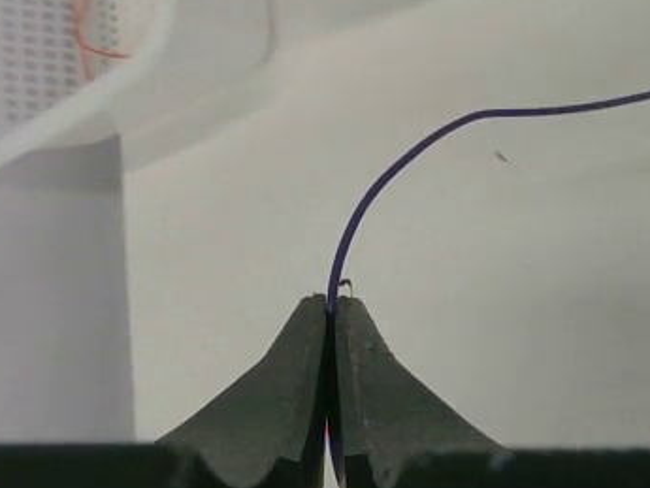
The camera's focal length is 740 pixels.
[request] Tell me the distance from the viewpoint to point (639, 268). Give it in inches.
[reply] 11 in
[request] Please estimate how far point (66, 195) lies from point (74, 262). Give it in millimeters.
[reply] 53 mm
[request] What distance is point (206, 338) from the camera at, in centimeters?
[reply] 46 cm
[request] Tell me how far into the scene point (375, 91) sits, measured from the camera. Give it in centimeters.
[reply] 38 cm
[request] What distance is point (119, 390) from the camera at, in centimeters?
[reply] 57 cm
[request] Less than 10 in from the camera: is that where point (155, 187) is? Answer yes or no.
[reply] no
